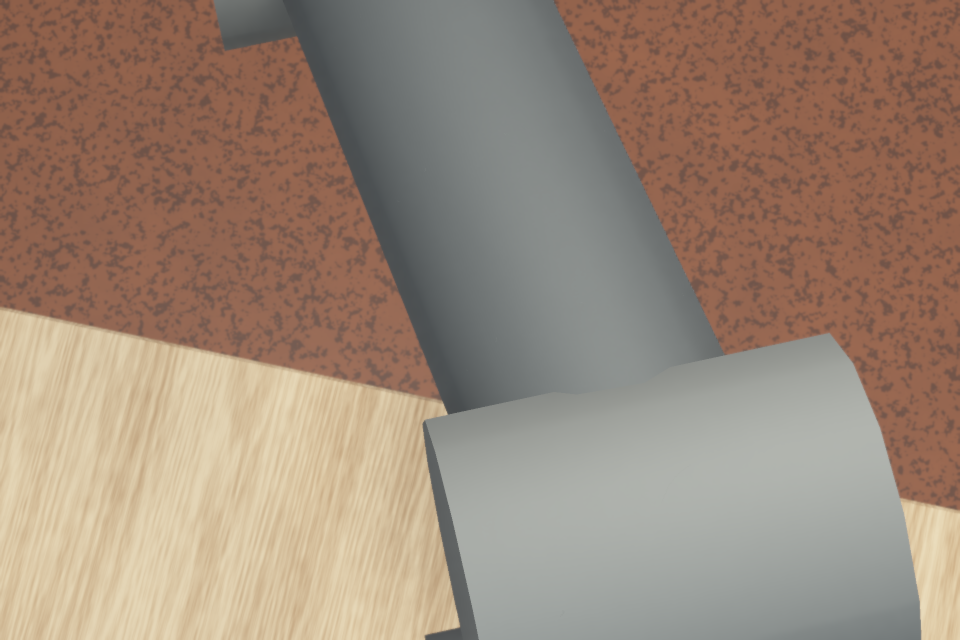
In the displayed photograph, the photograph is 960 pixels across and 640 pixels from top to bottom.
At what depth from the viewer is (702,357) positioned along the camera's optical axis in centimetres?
59.0

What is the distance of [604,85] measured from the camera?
1940 millimetres

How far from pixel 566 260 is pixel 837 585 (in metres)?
0.103

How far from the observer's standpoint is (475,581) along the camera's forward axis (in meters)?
0.542

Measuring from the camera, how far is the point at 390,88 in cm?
63.9

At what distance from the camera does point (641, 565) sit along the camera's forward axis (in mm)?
543

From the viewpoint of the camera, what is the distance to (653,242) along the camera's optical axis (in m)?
0.612

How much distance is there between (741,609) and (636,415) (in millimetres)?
49

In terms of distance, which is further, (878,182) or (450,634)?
(878,182)

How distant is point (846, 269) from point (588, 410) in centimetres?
135.1

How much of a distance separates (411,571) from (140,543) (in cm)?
11.9

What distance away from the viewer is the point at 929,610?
3.633 ft

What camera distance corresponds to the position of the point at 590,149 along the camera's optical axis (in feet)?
2.040

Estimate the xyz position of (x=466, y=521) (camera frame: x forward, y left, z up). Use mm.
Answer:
(546, 3, -43)

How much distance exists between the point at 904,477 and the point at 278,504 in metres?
0.824

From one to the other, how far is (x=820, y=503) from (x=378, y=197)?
0.495ft

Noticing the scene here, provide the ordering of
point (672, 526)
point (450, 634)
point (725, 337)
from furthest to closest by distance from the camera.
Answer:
point (725, 337) → point (450, 634) → point (672, 526)

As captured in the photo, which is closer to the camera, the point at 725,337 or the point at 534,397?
the point at 534,397

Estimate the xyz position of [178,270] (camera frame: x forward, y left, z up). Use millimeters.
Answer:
(1892, 223, 37)

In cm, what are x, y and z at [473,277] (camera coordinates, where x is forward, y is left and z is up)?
(60.3, 0.2, 1.0)

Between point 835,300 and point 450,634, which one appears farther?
point 835,300

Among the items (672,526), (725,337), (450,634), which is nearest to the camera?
(672,526)

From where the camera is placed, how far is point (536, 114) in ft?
2.048
